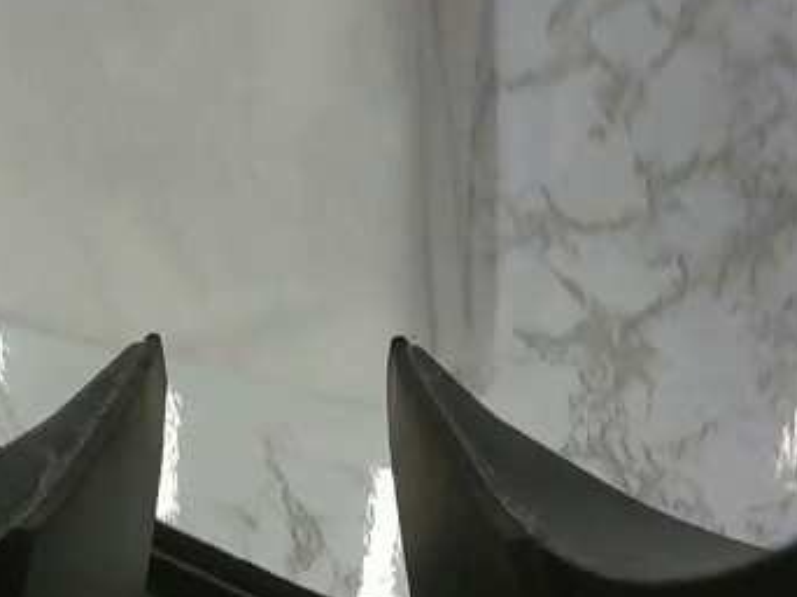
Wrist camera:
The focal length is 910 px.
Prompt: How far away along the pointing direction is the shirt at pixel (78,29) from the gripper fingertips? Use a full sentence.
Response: Projected onto the approach axis, the distance from the fingertips to the shirt at pixel (78,29) comes to 10.5cm.

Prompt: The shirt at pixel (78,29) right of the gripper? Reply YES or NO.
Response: NO

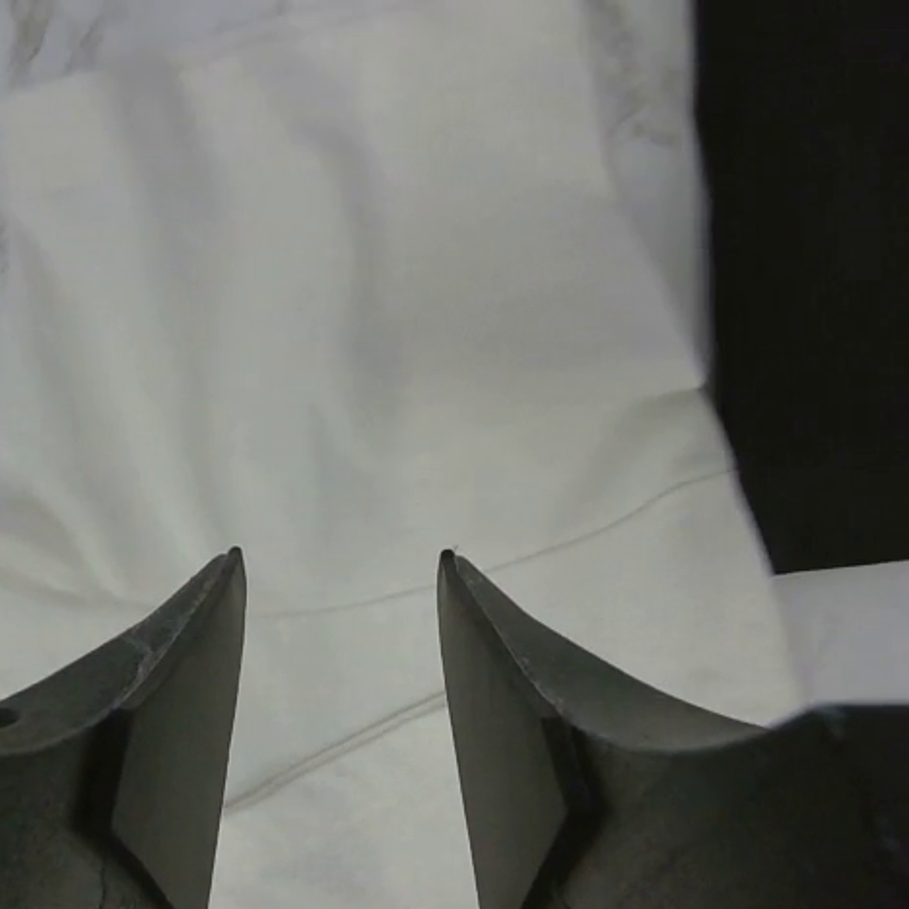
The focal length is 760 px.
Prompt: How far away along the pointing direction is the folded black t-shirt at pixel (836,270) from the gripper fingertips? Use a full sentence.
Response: Projected onto the approach axis, the distance from the fingertips to the folded black t-shirt at pixel (836,270) comes to 11.9cm.

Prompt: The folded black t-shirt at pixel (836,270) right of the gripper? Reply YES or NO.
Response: YES

